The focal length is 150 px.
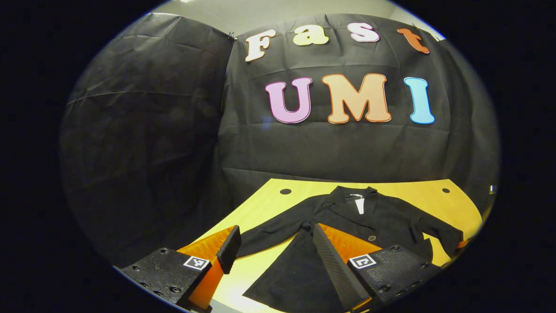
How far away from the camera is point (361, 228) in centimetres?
30.1

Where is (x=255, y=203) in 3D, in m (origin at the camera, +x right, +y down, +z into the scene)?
(-0.084, 0.202, 0.531)

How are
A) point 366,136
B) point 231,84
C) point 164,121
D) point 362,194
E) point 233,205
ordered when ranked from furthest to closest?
1. point 233,205
2. point 231,84
3. point 366,136
4. point 164,121
5. point 362,194

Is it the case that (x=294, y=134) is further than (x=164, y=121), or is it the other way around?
(x=294, y=134)

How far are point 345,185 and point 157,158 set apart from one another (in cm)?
86.8

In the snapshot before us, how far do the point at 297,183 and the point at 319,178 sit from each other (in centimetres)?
18.6

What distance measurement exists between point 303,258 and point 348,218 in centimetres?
18.6

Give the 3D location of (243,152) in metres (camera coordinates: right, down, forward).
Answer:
(-0.230, -0.034, 0.973)

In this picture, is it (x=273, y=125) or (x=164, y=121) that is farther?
(x=273, y=125)

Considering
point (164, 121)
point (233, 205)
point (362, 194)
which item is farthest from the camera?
point (233, 205)

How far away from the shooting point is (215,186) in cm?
90.5

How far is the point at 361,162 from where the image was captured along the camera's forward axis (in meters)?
0.67

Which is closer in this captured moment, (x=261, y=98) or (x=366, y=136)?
(x=366, y=136)

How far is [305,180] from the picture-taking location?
2.716 feet

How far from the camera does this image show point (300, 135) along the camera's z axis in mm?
798

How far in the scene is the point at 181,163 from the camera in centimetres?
64.7

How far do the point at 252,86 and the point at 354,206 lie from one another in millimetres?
956

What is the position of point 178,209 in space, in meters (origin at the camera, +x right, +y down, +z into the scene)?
(-0.506, 0.303, 0.581)

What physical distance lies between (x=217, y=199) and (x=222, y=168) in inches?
9.92

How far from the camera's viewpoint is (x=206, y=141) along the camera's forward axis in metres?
0.84

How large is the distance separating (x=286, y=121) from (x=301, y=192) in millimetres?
470

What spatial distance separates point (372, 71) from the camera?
0.52m

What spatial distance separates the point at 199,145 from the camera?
0.78 metres
